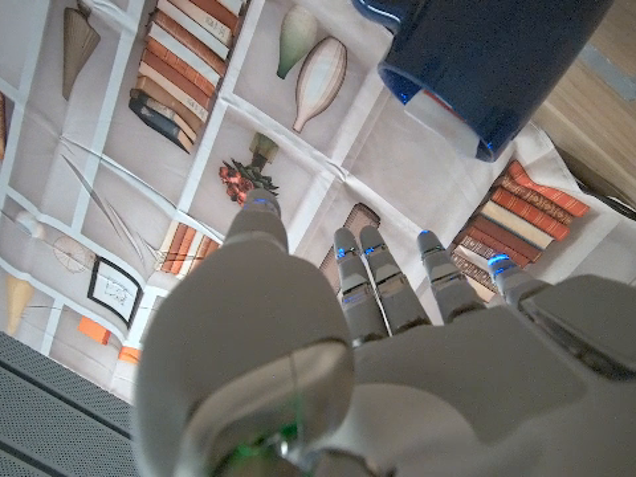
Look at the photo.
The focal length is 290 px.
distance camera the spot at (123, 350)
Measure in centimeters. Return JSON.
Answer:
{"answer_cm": 63.3}
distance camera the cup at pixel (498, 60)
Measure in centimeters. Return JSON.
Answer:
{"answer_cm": 12.7}
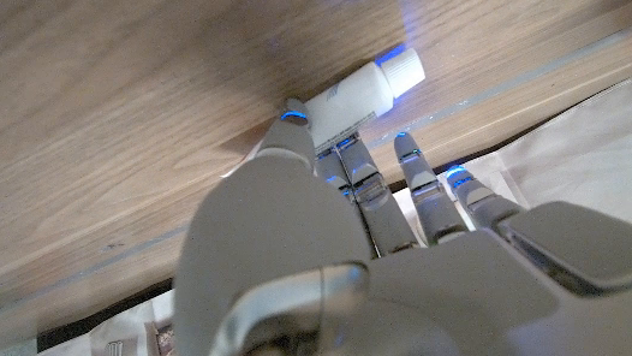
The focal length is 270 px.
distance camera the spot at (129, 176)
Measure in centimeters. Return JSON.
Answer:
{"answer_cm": 16.7}
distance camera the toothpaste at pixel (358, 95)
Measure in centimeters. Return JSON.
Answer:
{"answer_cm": 13.3}
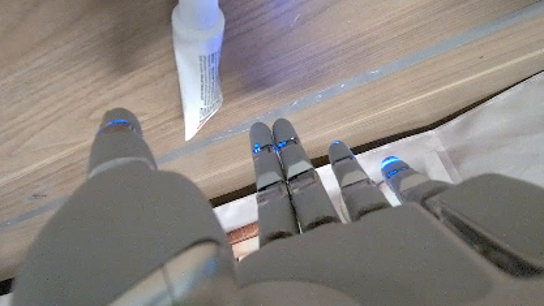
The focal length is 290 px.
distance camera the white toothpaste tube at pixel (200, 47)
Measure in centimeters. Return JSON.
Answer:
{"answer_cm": 13.2}
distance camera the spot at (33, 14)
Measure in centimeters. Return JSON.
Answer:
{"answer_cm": 11.7}
